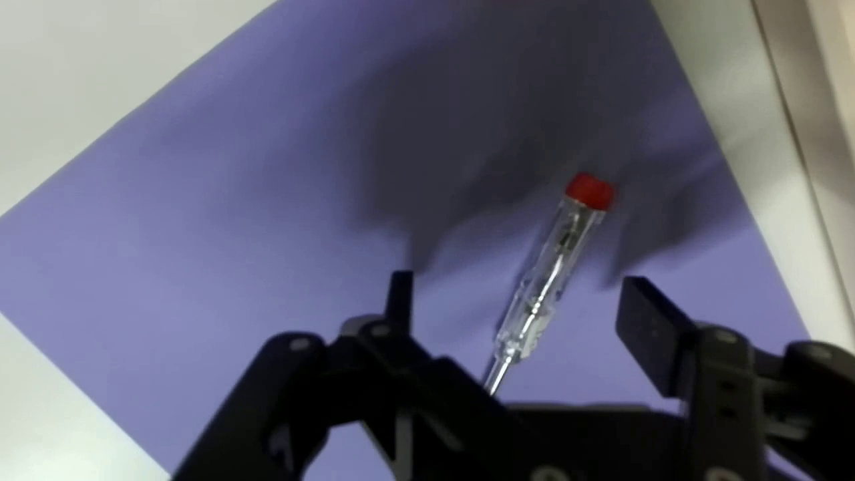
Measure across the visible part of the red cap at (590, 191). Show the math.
Actual size ≈ 1.6 cm
Opposite edges: (570, 181), (611, 201)
Apparent size = √((611 - 570)² + (201 - 181)²) = 46 px
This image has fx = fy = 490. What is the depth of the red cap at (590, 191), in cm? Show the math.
Depth = focal length · actual size / apparent size = 490 · 1.6 / 46 = 17.0 cm
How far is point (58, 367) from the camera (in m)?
0.201
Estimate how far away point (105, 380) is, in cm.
20.3
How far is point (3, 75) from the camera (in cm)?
16.4
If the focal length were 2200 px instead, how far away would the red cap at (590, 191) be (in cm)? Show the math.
Depth = focal length · actual size / apparent size = 2200 · 1.6 / 46 = 76.5 cm
